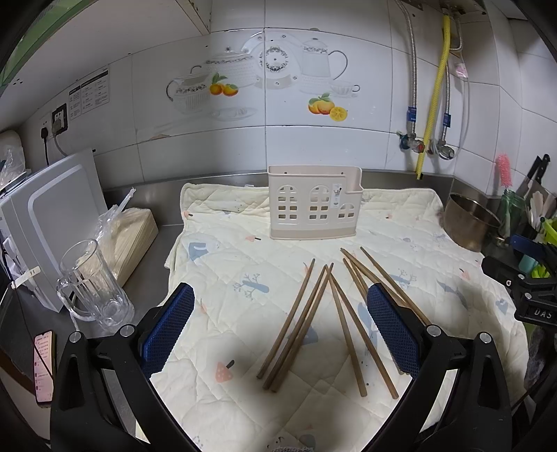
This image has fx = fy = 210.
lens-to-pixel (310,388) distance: 19.1 cm.
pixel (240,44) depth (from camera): 34.5 cm.
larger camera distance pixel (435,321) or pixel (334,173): Pixel (334,173).
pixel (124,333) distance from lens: 5.9 cm.
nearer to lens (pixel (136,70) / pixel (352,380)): Pixel (352,380).
